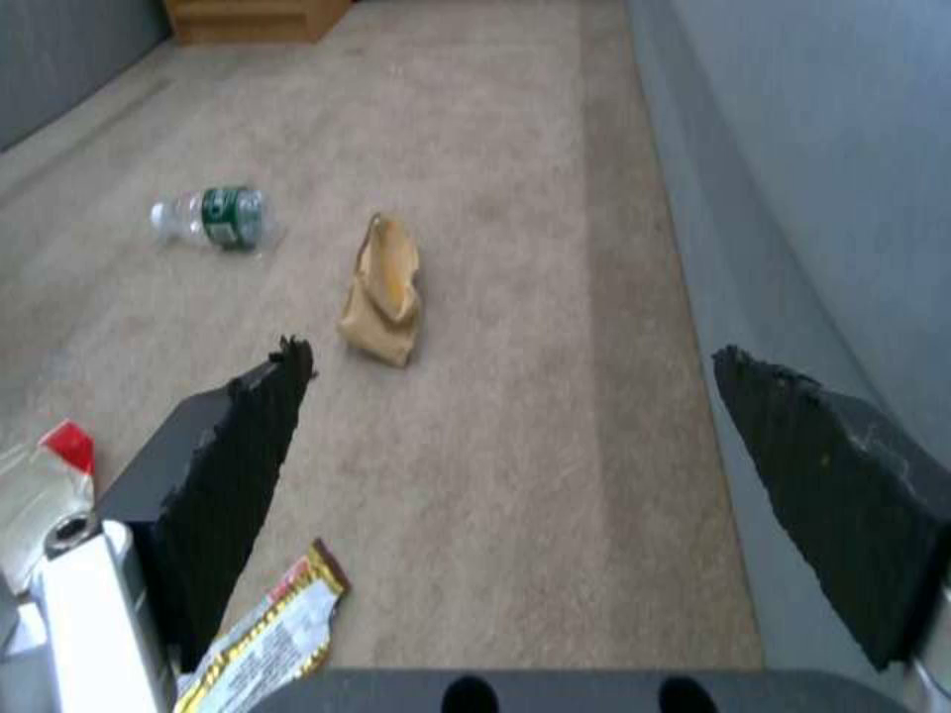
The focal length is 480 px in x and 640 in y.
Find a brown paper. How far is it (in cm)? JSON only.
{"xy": [377, 323], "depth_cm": 50.9}
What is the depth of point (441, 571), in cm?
38.5
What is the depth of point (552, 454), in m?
0.448
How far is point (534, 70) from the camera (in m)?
1.047
